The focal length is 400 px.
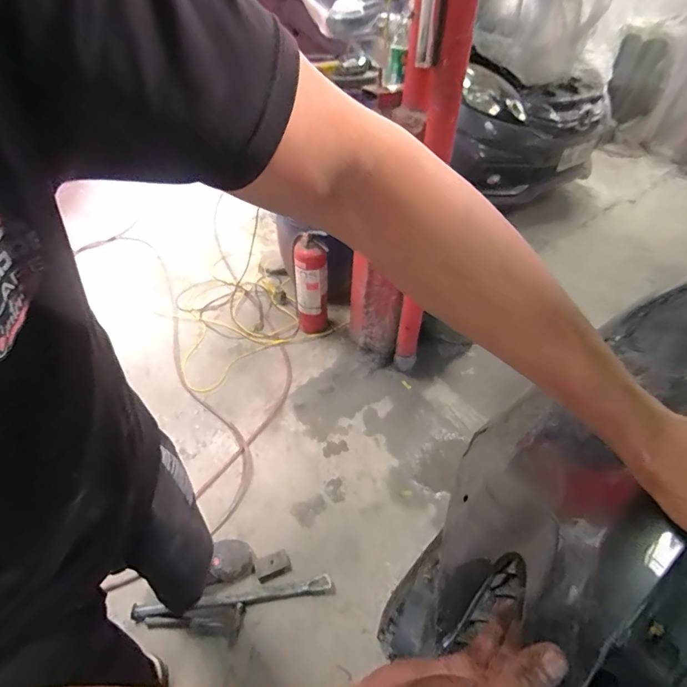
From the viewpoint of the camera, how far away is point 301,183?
23.1 centimetres

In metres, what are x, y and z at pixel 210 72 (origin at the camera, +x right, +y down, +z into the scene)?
(-0.063, -0.129, 0.192)

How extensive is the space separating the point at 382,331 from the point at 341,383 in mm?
272

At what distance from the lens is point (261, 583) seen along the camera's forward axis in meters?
1.12

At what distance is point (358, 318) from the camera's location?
1645 mm

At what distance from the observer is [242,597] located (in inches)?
43.37

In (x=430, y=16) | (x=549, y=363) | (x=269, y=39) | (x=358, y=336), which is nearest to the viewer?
(x=269, y=39)

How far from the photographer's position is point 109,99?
18.6 cm

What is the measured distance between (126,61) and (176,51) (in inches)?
0.88

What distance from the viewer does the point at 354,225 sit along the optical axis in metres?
0.25

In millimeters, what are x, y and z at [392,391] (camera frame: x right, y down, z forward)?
(203, 198, 1666)

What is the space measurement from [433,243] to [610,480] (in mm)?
238

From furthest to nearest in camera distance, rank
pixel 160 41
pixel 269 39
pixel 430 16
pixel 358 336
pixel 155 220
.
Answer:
pixel 155 220, pixel 358 336, pixel 430 16, pixel 269 39, pixel 160 41

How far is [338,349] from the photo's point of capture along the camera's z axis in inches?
69.85

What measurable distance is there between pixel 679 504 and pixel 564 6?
280.6 centimetres

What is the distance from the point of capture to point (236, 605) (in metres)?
1.10

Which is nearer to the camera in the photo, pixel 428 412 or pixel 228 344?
pixel 428 412

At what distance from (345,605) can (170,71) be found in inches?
50.55

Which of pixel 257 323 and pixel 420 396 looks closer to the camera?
pixel 420 396

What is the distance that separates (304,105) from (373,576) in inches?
48.53

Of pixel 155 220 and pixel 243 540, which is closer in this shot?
pixel 243 540

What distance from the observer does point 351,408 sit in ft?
5.20

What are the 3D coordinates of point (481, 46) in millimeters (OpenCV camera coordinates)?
(714, -1536, 2088)
